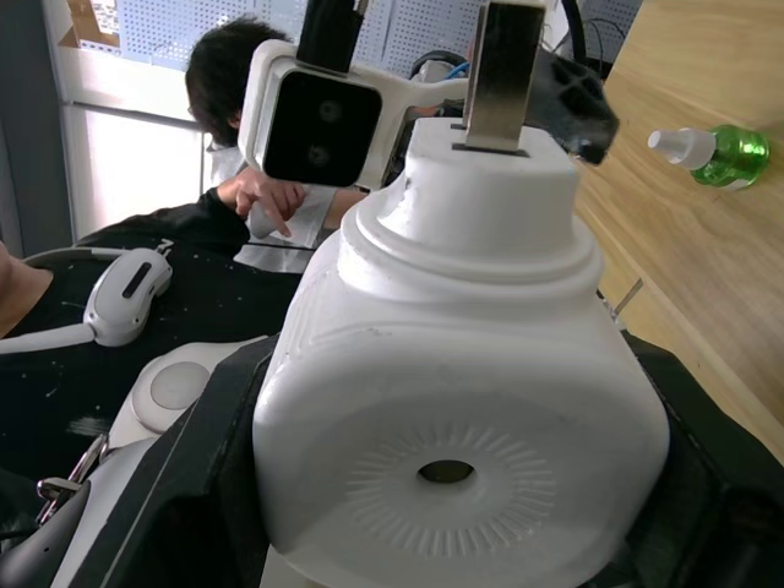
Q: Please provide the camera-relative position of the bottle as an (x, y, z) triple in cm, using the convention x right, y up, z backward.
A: (24.8, 10.0, -34.5)
